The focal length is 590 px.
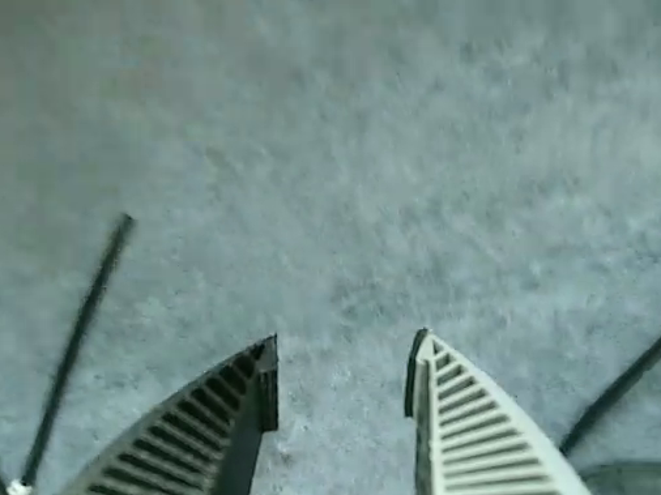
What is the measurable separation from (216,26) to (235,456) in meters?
0.208

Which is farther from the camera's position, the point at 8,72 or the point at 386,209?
the point at 8,72

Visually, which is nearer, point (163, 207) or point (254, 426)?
point (254, 426)

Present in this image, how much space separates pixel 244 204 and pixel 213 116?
0.136 ft

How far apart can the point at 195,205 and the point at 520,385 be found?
0.143 meters

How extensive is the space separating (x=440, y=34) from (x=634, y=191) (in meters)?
0.090

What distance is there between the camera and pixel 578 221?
0.685ft

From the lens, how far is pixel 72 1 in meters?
0.287

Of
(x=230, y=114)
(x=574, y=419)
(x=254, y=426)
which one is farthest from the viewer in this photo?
(x=230, y=114)

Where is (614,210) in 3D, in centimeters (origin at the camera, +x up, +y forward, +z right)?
(1.2, 20.6, 9.5)

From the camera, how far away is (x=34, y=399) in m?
0.253

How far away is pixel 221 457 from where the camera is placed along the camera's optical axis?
94 mm

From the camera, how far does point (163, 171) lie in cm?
25.3

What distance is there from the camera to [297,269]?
23.1cm

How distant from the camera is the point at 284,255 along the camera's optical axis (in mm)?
233

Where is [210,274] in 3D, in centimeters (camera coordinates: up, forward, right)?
(-1.1, 24.0, -4.9)

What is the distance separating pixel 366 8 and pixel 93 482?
0.686 feet

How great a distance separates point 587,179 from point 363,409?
11.1cm

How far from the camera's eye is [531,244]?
8.30 inches

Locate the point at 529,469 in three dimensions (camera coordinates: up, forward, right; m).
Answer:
(-0.033, 0.090, 0.030)

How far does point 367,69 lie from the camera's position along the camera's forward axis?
23.7 centimetres

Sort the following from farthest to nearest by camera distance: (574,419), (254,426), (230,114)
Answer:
1. (230,114)
2. (574,419)
3. (254,426)
